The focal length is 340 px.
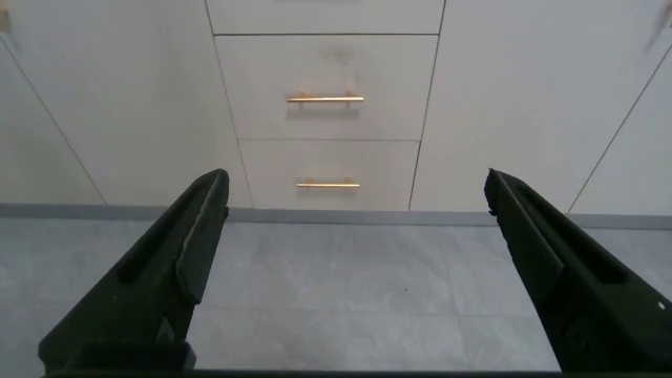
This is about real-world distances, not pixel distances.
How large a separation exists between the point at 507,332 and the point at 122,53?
3.351 ft

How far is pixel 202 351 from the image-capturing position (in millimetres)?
758

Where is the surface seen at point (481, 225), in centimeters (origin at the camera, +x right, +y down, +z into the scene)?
(42.7, 10.6, 98.9)

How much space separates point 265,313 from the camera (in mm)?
822

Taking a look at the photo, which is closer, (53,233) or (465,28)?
(465,28)

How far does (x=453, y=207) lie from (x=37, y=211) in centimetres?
127.6

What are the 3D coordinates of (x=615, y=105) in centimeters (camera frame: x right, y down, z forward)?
(59.5, -17.7, 71.2)

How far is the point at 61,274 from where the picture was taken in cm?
91.1

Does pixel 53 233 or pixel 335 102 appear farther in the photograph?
pixel 53 233

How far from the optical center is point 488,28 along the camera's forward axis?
61.5 cm

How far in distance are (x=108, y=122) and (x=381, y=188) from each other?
0.67m

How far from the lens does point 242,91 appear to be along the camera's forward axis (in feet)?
2.32

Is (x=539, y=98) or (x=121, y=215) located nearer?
(x=539, y=98)

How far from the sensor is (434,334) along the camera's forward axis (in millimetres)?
785

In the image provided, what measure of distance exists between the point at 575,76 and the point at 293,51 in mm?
561

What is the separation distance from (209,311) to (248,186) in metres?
0.32

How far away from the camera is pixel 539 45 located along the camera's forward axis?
63.3 centimetres

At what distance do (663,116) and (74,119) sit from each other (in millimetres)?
1311

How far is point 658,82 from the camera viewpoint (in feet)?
2.21

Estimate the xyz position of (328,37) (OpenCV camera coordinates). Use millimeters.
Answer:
(-12, -281, 629)

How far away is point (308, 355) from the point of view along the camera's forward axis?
29.82 inches
